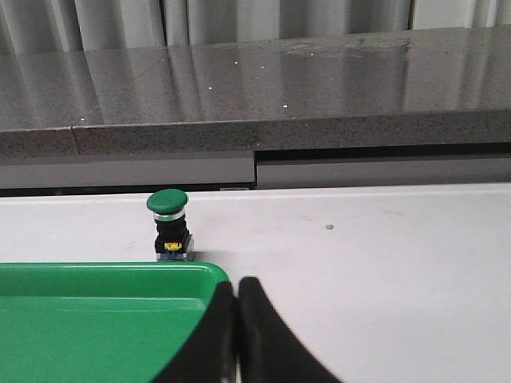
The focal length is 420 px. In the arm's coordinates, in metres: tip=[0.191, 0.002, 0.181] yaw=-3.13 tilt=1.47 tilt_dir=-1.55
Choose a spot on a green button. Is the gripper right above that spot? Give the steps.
Green button: at (168, 201)
Going straight down, the gripper lands: below the picture
Error right in the picture ≈ -0.070 m
Error up in the picture ≈ 0.252 m
Picture right, in the arm's axes = (cos(yaw), sin(yaw)) = (cos(-3.13), sin(-3.13)) = (-1.000, -0.012)
Picture up, in the arm's axes = (-sin(yaw), cos(yaw)) = (0.012, -1.000)
Move = error right * picture right + error up * picture up = -0.070 * (-1.000, -0.012) + 0.252 * (0.012, -1.000) = (0.073, -0.251) m
New position = tip + move = (0.191, 0.002) + (0.073, -0.251) = (0.264, -0.249) m
Distance to move = sqrt(0.073^2 + (-0.251)^2) = 0.261 m
Lined up (within 0.02 m)? 0.261 >= 0.02, so no
